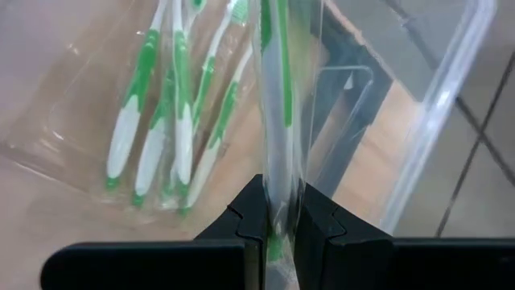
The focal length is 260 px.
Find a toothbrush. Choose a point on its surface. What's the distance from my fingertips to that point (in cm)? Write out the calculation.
Where the fingertips would meet: at (281, 187), depth ≈ 10.9 cm
Toothbrush: at (208, 159), depth ≈ 22.1 cm
Ahead = object depth − fingertip depth = 22.1 − 10.9 = 11.2 cm
Right of the fingertips ≈ -5.1 cm
Down from the fingertips ≈ -0.4 cm
Distance = √(ahead² + right² + down²) = √(11.2² + (-5.1)² + (-0.4)²) = 12.3 cm
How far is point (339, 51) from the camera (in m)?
0.269
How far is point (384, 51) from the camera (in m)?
0.309
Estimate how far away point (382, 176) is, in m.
0.329
